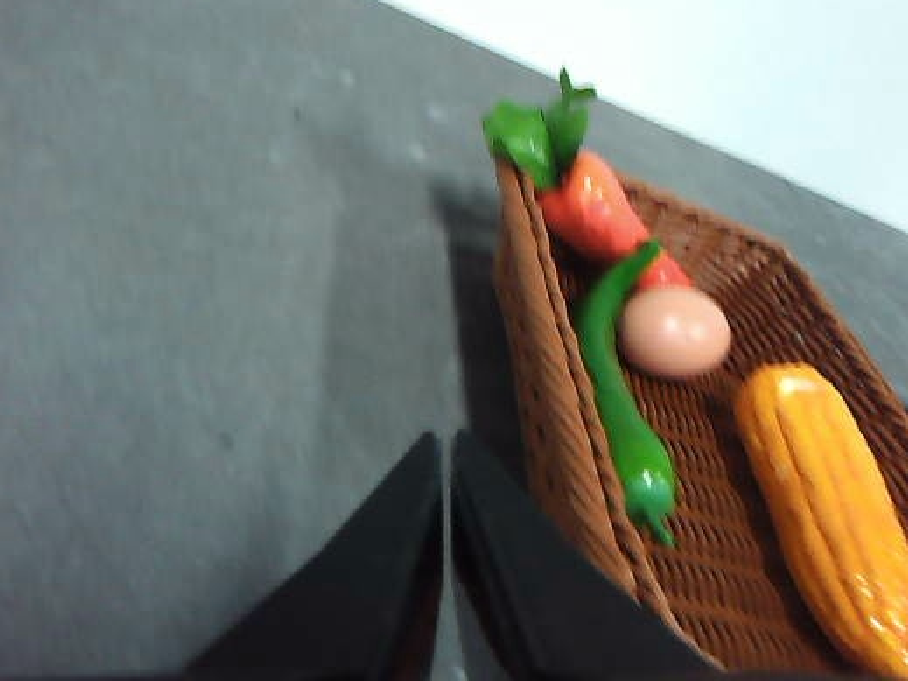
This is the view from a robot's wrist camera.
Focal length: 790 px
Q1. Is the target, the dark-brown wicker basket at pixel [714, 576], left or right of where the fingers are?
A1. Right, no doubt.

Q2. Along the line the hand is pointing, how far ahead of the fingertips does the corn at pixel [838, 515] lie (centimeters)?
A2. Around 14.0 centimeters forward.

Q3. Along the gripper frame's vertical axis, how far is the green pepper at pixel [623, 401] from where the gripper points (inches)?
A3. The gripper should go 3.3 inches down.

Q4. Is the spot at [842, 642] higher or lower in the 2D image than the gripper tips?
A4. The spot at [842, 642] is lower in the 2D image.

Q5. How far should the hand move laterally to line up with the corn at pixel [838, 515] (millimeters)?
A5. Close to 144 millimeters to the right.

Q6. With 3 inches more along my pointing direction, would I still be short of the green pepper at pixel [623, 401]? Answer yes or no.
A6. Yes

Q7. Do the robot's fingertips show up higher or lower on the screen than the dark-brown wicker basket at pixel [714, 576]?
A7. In the photo, the robot's fingertips appear higher than the dark-brown wicker basket at pixel [714, 576].

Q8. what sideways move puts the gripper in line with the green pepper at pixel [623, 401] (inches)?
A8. 2.6 inches to the right.

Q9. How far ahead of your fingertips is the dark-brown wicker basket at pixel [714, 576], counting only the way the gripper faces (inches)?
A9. 5.3 inches forward.

